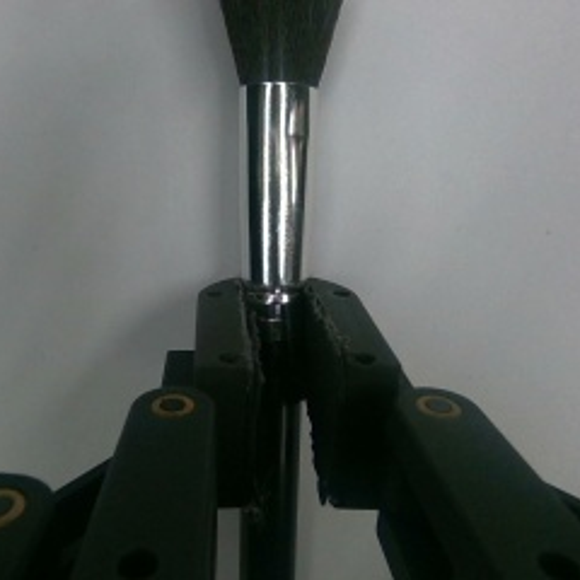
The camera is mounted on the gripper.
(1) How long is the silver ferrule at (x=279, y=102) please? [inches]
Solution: 1.4
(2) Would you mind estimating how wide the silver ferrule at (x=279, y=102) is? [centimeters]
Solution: 1.0
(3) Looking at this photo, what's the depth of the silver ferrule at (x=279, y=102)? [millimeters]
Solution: 80
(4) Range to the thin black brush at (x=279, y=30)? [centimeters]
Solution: 8.0
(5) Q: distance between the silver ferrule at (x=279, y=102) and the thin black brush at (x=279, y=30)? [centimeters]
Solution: 1.1
